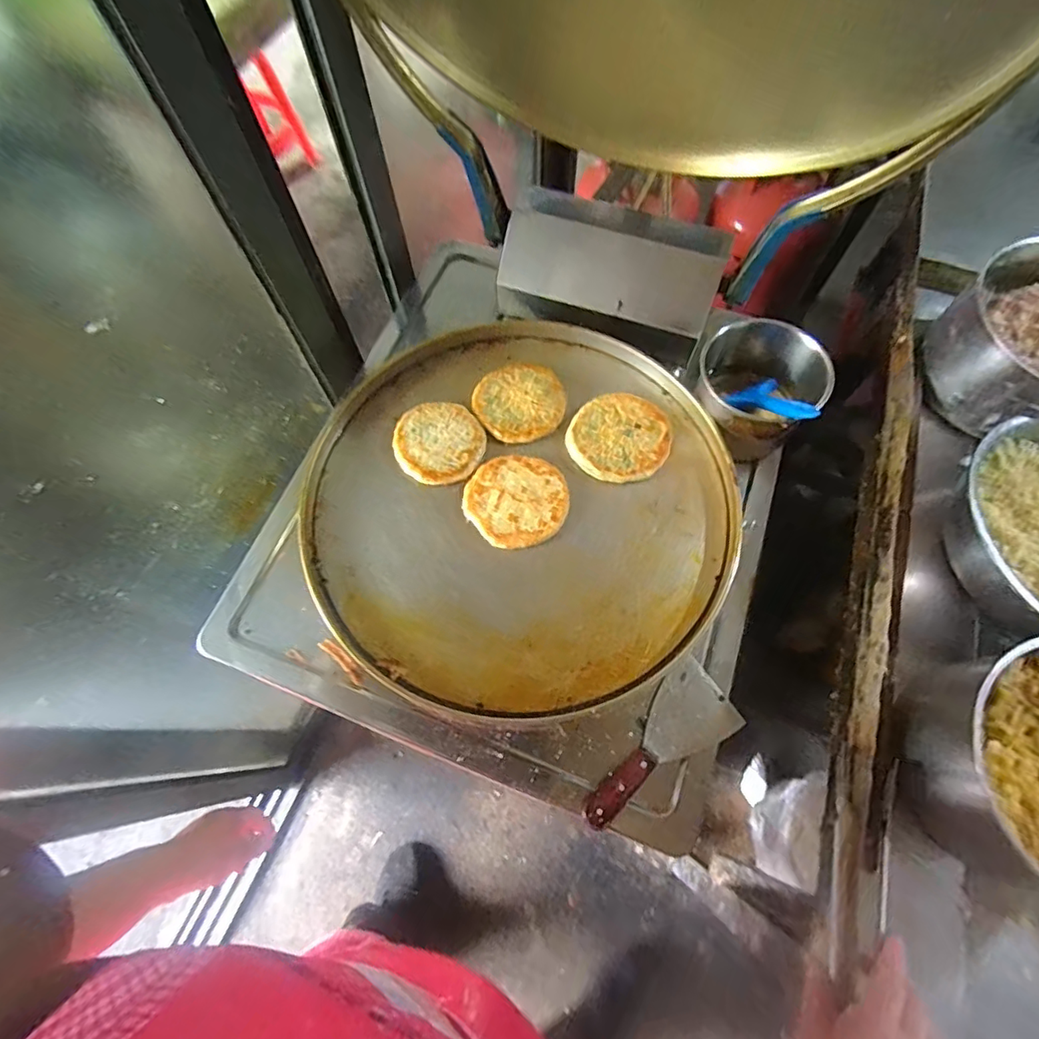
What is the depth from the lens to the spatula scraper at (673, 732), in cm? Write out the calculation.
Opposite edges: (582, 814), (728, 697)
Real size across the line of sight ≈ 20.7 cm
Apparent size = sqrt((728 - 582)^2 + (814 - 697)^2) = 187 px
Focal length ≈ 520 px
Distance = focal length * real size / apparent size = 520 * 20.7 / 187 = 57.6 cm
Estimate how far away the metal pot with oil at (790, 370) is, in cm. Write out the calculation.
Opposite edges: (715, 424), (817, 341)
Real size across the line of sight ≈ 17.2 cm
Apparent size = sqrt((817 - 715)^2 + (424 - 341)^2) = 132 px
Distance = focal length * real size / apparent size = 520 * 17.2 / 132 = 67.8 cm
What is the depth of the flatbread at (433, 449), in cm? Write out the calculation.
Opposite edges: (391, 444), (487, 444)
Real size across the line of sight ≈ 12.5 cm
Apparent size = 487 - 391 = 96 px
Distance = focal length * real size / apparent size = 520 * 12.5 / 96 = 67.7 cm
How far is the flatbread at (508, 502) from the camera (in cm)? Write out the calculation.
Opposite edges: (461, 502), (570, 502)
Real size across the line of sight ≈ 13.5 cm
Apparent size = 570 - 461 = 109 px
Distance = focal length * real size / apparent size = 520 * 13.5 / 109 = 64.4 cm
